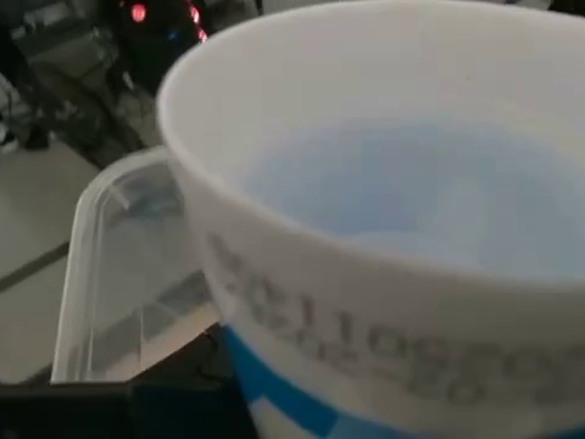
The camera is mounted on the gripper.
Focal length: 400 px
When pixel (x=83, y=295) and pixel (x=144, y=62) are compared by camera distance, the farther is pixel (x=144, y=62).
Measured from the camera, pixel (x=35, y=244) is 65 inches away.
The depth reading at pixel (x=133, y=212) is 9 inches.
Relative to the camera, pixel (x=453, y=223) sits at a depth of 5 inches.
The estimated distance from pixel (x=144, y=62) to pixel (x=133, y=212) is 90 inches.
